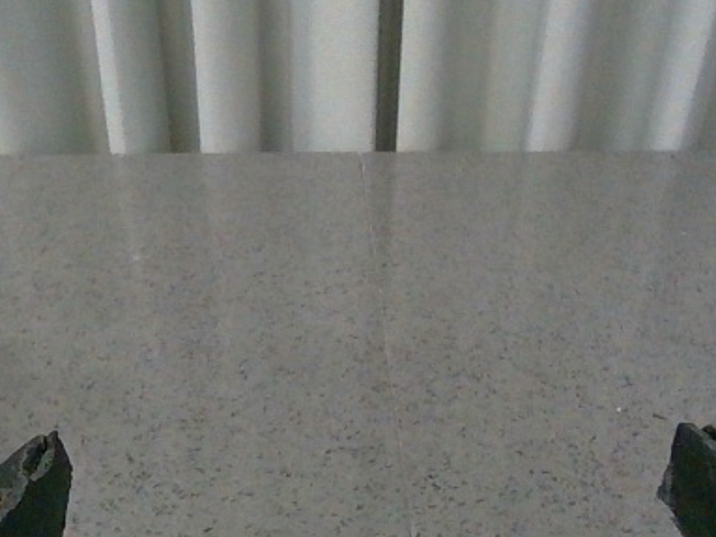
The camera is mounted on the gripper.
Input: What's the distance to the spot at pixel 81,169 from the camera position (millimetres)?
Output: 614 mm.
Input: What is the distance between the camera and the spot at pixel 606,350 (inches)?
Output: Looks like 16.3 in.
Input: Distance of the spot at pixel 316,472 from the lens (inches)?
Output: That's 12.6 in.
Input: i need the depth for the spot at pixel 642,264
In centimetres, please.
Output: Its depth is about 50.2 cm.
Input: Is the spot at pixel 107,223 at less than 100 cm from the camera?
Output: Yes
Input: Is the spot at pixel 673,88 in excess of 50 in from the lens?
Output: No
